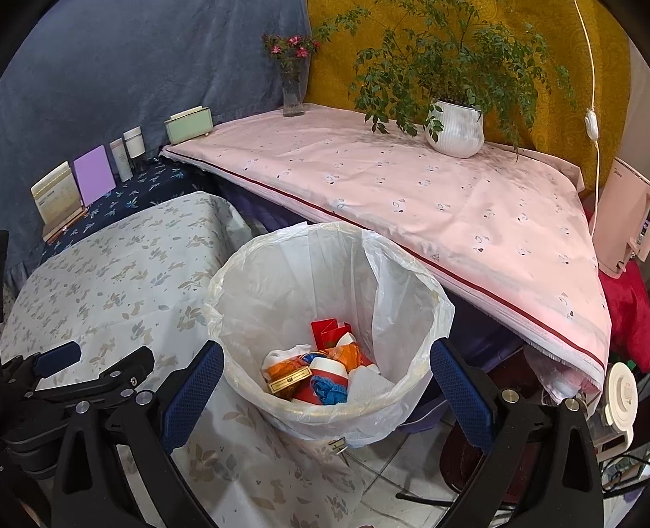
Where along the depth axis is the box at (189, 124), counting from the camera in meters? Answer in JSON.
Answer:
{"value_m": 0.783}
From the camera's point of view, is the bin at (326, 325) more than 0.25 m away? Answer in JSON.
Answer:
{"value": true}
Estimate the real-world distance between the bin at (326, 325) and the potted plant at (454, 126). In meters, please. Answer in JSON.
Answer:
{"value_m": 0.525}
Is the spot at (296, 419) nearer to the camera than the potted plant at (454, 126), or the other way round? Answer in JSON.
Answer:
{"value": "spot at (296, 419)"}
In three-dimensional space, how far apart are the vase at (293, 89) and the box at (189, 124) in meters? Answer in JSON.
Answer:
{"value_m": 0.467}
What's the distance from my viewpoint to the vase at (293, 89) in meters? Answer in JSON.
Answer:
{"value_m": 0.928}
